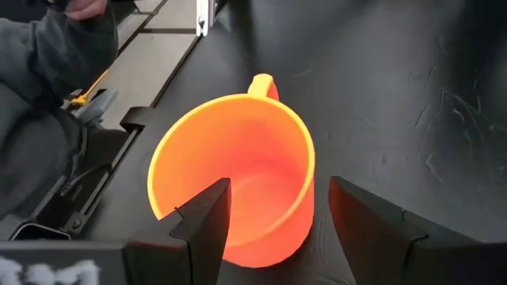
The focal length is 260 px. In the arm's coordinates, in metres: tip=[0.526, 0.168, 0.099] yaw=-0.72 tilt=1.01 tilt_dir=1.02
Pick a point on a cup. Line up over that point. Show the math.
Cup: at (277, 190)
Spot straight below the gripper: (300, 241)
Error right in the picture ≈ -0.014 m
Error up in the picture ≈ 0.039 m
Picture right, in the arm's axes = (cos(yaw), sin(yaw)) = (cos(-0.72), sin(-0.72)) = (0.752, -0.659)
Picture up, in the arm's axes = (-sin(yaw), cos(yaw)) = (0.659, 0.752)
Move = error right × picture right + error up × picture up = -0.014 × (0.752, -0.659) + 0.039 × (0.659, 0.752) = (0.015, 0.039) m
Target = tip + move = (0.526, 0.168) + (0.015, 0.039) = (0.541, 0.207) m
Distance to move = √(0.015² + 0.039²) = 0.042 m
Lined up already (within 0.02 m)? 0.042 ≥ 0.02, so no
